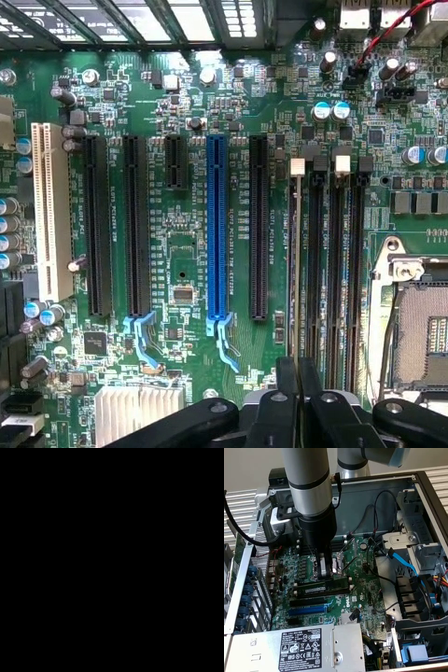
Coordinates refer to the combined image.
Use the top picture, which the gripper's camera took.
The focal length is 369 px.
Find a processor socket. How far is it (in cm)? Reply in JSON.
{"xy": [443, 332], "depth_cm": 19.0}
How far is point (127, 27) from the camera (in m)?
0.160
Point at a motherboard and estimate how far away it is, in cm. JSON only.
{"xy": [182, 253], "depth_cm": 19.1}
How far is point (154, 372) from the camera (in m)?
0.197
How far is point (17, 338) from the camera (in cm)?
18.5
